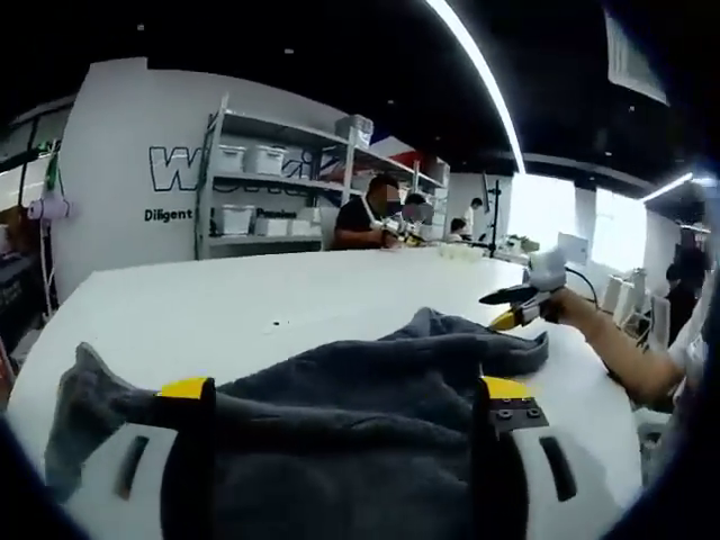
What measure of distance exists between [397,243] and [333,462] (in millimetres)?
1442

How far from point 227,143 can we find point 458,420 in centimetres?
274.1

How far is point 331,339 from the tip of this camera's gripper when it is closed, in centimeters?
22.1

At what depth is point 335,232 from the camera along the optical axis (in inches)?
63.95

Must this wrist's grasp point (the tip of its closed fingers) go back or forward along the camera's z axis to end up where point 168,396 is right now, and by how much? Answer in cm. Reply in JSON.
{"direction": "back", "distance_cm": 5.8}

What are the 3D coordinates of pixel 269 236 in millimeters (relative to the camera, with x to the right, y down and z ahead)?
(-770, -327, 2102)

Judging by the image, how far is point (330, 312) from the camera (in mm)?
437

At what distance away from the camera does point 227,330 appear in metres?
0.320

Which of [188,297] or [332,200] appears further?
[332,200]

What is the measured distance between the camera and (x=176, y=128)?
1561 mm

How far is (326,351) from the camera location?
23.0 centimetres

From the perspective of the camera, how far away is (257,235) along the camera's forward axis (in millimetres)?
2050

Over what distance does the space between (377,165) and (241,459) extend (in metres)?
3.837

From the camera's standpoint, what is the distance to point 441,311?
489 mm

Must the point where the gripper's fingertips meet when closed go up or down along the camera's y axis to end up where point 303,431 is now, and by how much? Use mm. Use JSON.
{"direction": "down", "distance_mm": 68}

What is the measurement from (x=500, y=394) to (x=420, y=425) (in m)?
0.120

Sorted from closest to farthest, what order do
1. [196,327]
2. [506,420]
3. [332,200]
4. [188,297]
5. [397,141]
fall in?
[506,420] → [196,327] → [188,297] → [332,200] → [397,141]

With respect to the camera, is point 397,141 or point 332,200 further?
point 397,141

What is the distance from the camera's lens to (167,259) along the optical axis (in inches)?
72.78

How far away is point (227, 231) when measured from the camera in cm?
192.4

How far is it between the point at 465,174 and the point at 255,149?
5.677 metres

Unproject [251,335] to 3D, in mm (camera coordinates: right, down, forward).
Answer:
(-147, 93, 317)

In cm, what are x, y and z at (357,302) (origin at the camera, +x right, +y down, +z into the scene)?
(1.0, 6.4, 50.7)

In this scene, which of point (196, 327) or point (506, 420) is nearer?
point (506, 420)

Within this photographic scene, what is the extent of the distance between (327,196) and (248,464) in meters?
3.321

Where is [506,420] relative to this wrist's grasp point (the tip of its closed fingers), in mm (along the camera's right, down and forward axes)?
(61, 6, -61)

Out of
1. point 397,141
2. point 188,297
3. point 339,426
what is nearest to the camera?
point 339,426
